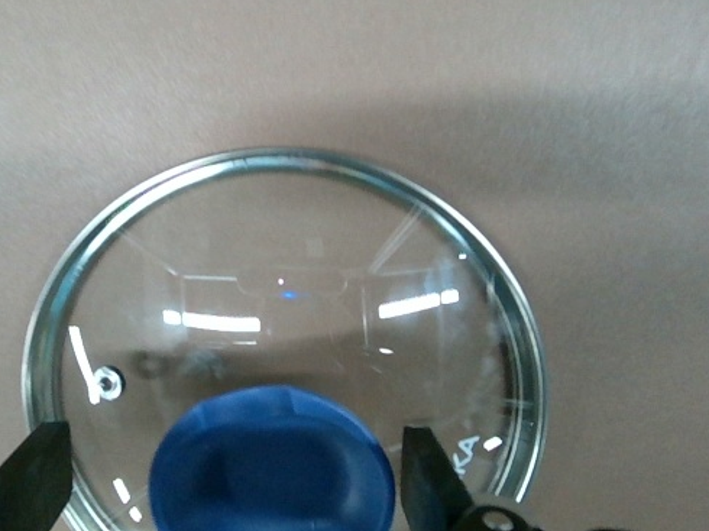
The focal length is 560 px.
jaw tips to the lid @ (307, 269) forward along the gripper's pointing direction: 27 mm
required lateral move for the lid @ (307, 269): right
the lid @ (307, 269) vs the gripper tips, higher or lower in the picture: higher
